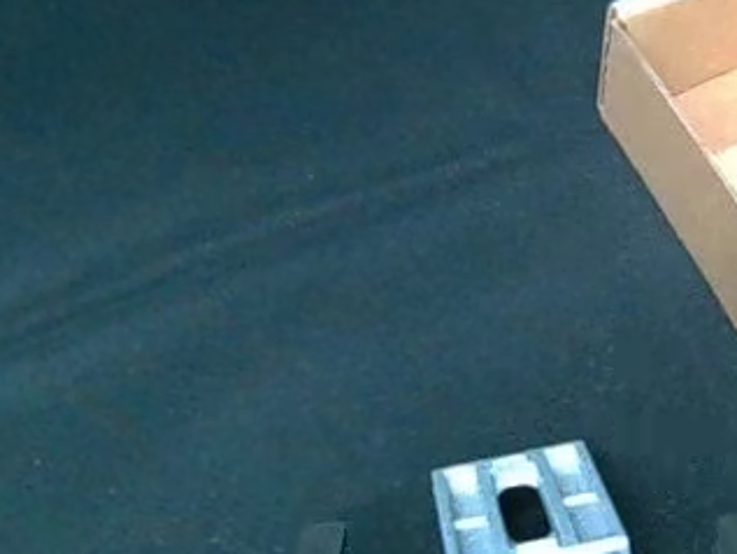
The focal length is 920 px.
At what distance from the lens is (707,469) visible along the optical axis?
0.20 m

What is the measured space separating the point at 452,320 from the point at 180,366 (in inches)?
2.61

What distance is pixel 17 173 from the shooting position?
10.16 inches

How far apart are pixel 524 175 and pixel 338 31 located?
74 millimetres

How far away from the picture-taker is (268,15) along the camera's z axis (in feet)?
0.90

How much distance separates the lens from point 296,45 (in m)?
0.27

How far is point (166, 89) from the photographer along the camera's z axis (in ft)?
0.87

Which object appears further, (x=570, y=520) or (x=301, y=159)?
(x=301, y=159)

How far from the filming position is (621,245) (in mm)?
226

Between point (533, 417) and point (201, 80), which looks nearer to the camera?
point (533, 417)

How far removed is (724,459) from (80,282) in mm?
162

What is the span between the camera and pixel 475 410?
21.2cm

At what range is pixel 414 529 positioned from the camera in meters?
0.20

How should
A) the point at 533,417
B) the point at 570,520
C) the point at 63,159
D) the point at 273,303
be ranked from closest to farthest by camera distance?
the point at 570,520
the point at 533,417
the point at 273,303
the point at 63,159

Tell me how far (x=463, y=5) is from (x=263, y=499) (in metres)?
0.15

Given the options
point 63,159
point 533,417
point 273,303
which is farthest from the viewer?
point 63,159

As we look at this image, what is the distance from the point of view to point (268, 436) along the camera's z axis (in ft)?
0.71

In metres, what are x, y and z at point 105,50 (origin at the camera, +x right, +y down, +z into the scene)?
(-0.077, -0.067, 0.274)

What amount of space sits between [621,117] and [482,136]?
3.8cm

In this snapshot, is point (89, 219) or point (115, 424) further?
point (89, 219)

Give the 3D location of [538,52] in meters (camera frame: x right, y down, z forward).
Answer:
(0.049, -0.064, 0.256)

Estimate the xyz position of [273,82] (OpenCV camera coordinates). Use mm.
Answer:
(-27, -55, 262)

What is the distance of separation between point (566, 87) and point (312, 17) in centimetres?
7.8
